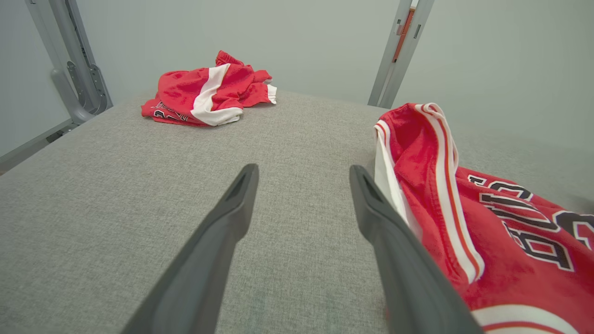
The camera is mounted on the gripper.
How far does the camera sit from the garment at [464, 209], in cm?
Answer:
Roughly 18.9 cm.
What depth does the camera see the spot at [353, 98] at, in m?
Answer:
Around 0.748 m.
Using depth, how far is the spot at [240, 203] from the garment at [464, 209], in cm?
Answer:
roughly 19.7 cm
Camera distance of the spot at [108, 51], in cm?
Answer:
It's about 73.9 cm away.
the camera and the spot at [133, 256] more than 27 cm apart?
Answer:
No
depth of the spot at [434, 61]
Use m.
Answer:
I'd estimate 0.644 m.
